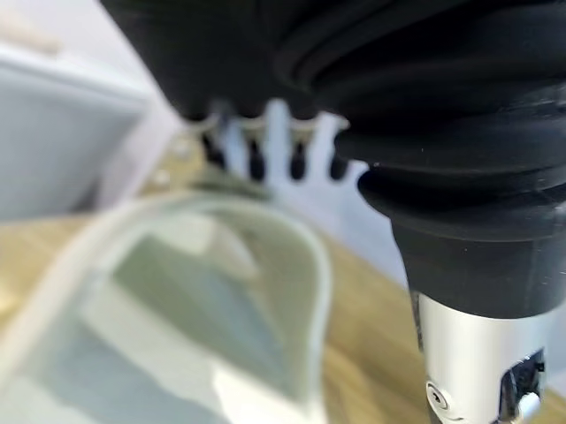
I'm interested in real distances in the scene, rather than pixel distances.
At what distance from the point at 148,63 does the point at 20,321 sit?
192 millimetres

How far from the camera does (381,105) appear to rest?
6.7cm

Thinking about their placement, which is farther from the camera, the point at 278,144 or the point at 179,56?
the point at 278,144

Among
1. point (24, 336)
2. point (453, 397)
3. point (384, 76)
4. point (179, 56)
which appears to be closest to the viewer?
point (384, 76)

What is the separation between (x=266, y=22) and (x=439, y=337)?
0.372 feet

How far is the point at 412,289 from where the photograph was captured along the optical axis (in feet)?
0.333

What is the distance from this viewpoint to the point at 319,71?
0.231 feet

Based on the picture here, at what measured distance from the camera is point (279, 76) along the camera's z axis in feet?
0.265

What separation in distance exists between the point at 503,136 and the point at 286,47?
0.171 ft

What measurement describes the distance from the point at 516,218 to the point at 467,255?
0.75 inches

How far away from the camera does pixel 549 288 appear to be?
0.079 meters

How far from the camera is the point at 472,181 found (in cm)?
6.6

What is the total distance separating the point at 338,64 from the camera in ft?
0.219

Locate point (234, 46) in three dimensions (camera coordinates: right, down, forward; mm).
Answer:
(-15, -51, 78)

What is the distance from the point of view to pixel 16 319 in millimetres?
183

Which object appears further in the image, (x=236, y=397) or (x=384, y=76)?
(x=236, y=397)

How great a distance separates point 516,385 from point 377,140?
103mm

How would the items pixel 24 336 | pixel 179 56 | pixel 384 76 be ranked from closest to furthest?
pixel 384 76
pixel 179 56
pixel 24 336

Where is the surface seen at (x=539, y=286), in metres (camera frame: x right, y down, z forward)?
(0.071, 0.017, 0.078)

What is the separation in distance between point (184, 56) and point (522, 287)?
0.118 m

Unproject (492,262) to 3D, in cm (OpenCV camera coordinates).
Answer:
(5.6, 1.0, 7.7)

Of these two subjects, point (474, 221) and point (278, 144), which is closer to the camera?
point (474, 221)

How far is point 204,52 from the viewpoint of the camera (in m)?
0.081
